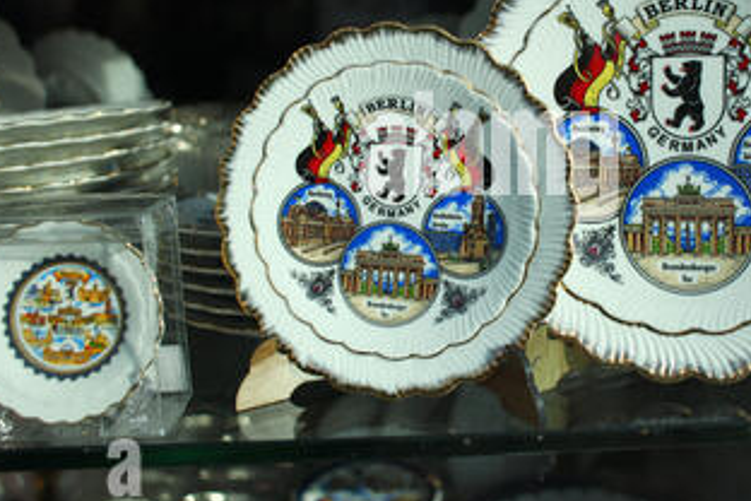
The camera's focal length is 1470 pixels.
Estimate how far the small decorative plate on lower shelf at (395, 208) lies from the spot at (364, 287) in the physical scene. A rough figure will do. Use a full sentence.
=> The Euclidean distance from the spot at (364, 287) to the small decorative plate on lower shelf at (395, 208) measures 4 centimetres.
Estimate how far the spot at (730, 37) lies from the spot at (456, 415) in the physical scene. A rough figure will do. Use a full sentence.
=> The Euclidean distance from the spot at (456, 415) to the spot at (730, 37) measures 20 centimetres.
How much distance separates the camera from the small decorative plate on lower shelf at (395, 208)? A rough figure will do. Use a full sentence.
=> The distance from the camera to the small decorative plate on lower shelf at (395, 208) comes out to 63 centimetres.
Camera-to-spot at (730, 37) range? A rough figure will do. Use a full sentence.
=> The camera is separated from the spot at (730, 37) by 63 centimetres.
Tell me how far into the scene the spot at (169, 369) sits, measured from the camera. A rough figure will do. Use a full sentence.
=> The depth at the spot at (169, 369) is 63 centimetres.
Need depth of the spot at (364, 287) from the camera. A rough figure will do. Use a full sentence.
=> The distance from the camera to the spot at (364, 287) comes out to 63 centimetres.
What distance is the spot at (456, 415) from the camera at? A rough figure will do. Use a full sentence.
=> From the lens, the spot at (456, 415) is about 63 centimetres away.
